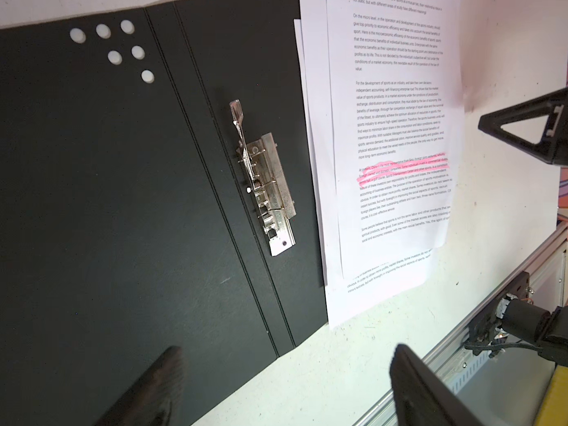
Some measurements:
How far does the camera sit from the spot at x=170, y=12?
19.0 cm

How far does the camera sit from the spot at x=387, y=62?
29.4 cm

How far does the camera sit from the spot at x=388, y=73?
29.8 cm

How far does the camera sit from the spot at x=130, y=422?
6.5 cm

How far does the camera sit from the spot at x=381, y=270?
34.5 cm

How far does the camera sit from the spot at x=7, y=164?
16.3 cm

